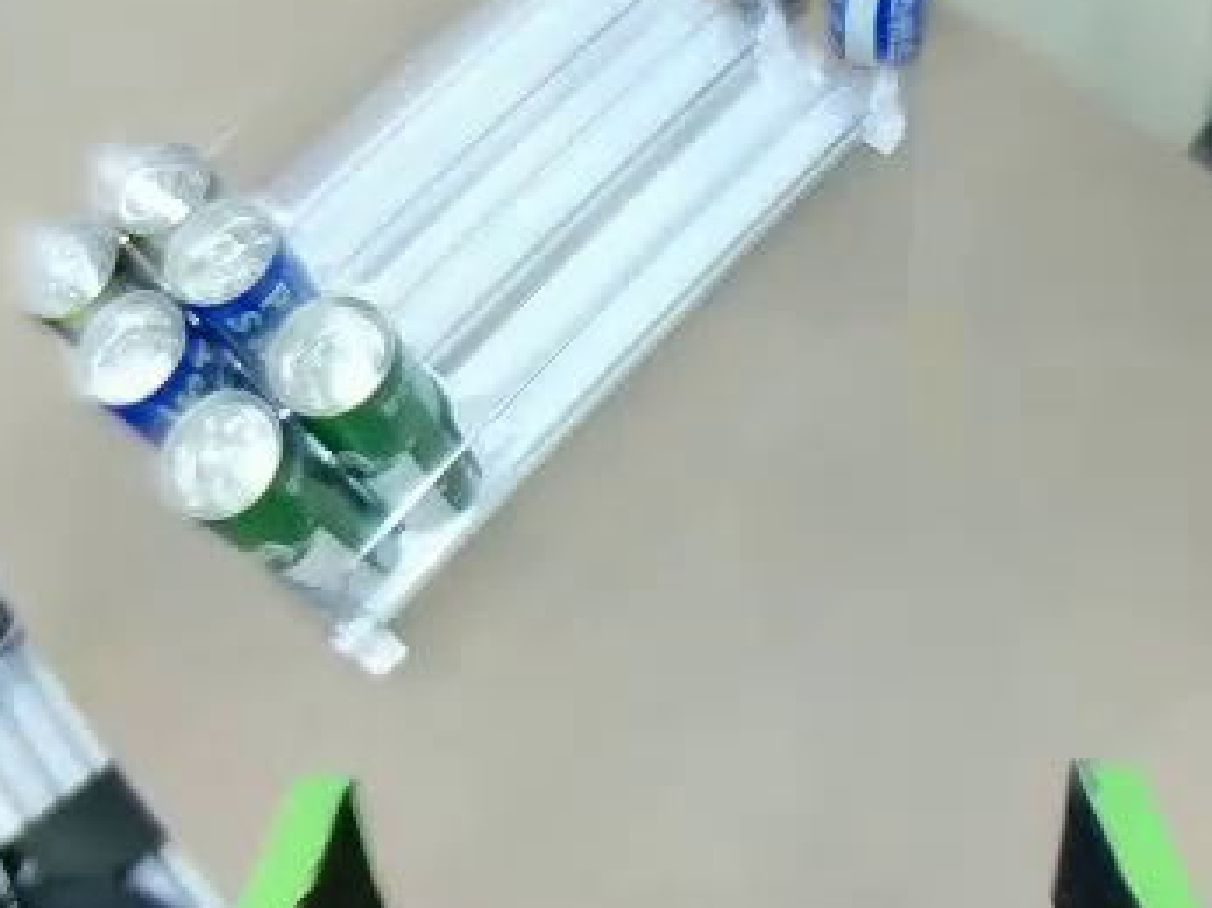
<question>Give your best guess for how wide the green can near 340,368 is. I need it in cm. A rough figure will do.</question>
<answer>5</answer>
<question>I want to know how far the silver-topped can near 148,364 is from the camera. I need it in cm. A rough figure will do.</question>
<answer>47</answer>
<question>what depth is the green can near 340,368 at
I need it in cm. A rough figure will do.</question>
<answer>46</answer>
